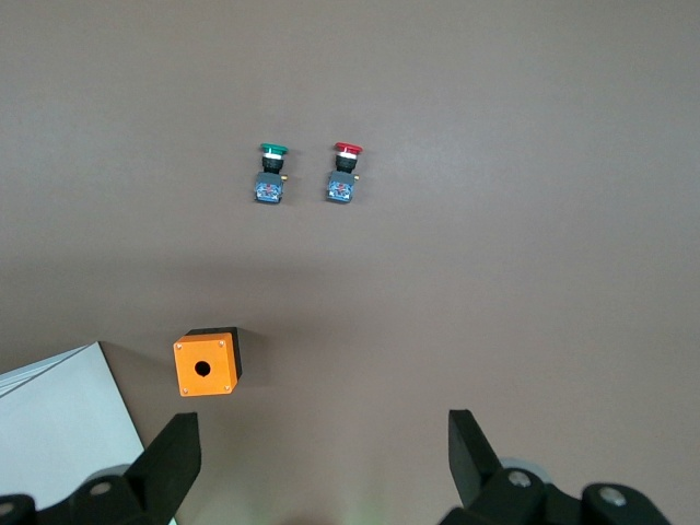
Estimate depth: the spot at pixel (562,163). around 0.601 meters
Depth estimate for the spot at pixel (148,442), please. around 0.661 meters
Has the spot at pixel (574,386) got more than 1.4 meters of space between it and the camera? nope
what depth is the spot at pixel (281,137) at around 0.594 meters
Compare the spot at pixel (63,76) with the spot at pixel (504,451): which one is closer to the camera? the spot at pixel (63,76)
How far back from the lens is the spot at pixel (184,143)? around 0.594 meters
